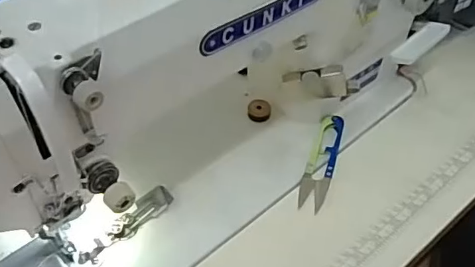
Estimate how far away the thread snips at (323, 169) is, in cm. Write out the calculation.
Endpoints: (332, 114), (300, 209)
Actual span ≈ 10.0 cm
Apparent span = √((332 - 300)² + (209 - 114)²) = 100 px
Focal length ≈ 500 px
Depth = focal length · actual span / apparent span = 500 · 10.0 / 100 = 50.0 cm
